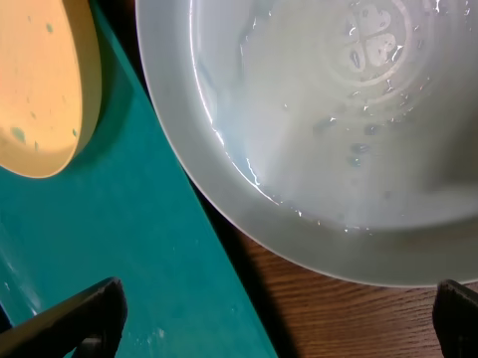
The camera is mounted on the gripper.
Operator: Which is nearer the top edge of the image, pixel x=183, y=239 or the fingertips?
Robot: pixel x=183, y=239
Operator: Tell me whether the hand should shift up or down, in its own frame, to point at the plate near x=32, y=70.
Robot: up
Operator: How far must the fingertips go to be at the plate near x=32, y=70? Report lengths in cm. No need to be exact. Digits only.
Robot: 21
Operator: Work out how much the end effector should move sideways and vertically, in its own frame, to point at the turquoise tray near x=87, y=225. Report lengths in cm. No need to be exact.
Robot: left by 14 and down by 6
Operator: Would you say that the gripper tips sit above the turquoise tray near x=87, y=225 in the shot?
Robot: no
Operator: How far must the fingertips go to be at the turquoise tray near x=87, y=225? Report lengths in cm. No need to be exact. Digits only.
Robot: 20
